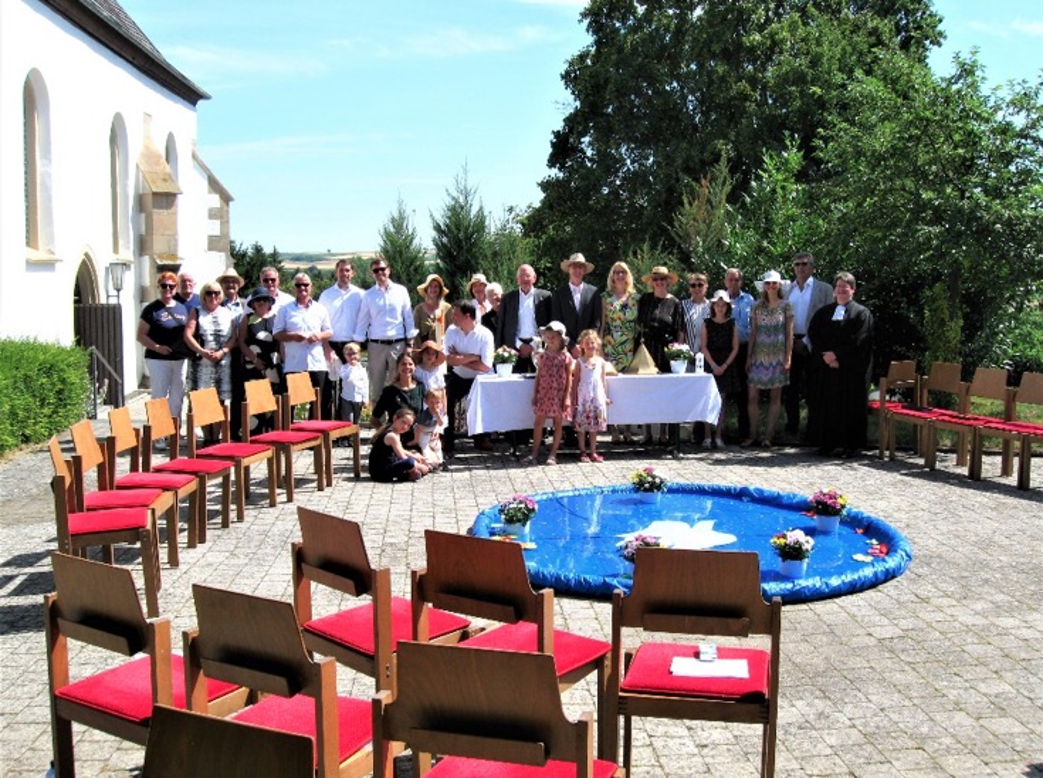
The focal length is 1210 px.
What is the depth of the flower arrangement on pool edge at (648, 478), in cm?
1154.7
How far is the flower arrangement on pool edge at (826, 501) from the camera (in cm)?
995.3
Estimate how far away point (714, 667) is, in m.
5.141
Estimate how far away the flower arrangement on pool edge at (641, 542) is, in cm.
886.7
